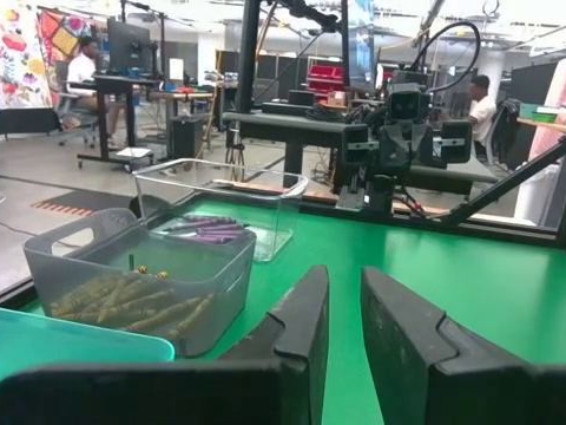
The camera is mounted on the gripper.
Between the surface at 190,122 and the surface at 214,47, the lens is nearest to the surface at 190,122.
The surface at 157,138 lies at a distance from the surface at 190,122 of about 96 cm.
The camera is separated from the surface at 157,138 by 497 cm.
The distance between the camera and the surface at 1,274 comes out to 217 cm.
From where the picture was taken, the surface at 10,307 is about 40 cm away.
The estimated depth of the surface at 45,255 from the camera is 35 cm.
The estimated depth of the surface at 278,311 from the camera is 8 cm.
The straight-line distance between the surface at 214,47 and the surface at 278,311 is 550 cm.
